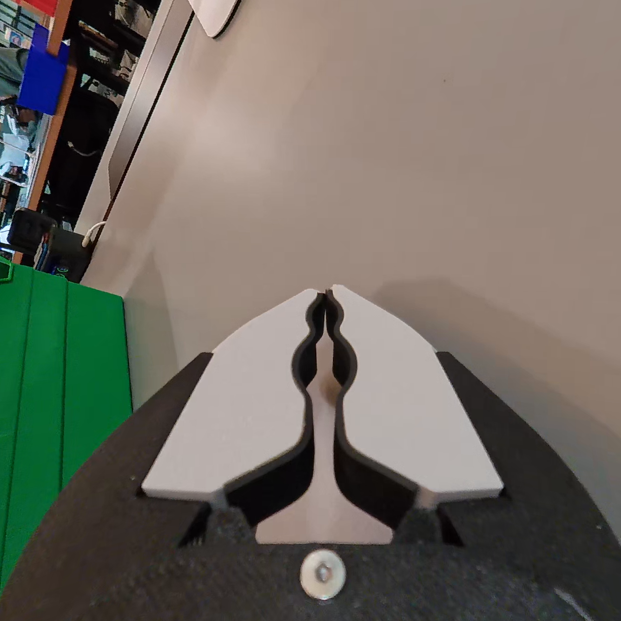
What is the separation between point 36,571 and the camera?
5.5cm

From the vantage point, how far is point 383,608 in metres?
0.04

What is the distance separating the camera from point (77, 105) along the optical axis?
158.4cm

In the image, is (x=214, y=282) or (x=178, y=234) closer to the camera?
(x=214, y=282)

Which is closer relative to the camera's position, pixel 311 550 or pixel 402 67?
pixel 311 550

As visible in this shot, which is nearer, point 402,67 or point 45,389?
point 402,67

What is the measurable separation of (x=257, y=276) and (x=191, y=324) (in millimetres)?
80

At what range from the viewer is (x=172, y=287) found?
31.1 cm

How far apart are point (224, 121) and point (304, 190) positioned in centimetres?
13.9

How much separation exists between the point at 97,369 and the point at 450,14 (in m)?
0.34

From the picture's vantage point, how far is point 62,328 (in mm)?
327

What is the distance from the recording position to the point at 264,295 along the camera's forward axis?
0.678 feet

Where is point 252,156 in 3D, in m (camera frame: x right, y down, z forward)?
(-0.037, -0.099, 0.248)

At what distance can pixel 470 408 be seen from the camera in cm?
7.6

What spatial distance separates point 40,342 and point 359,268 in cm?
27.9

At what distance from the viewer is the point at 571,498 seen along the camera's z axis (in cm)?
5.9

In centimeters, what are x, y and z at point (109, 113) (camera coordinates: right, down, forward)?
(-113.3, -111.3, 222.4)
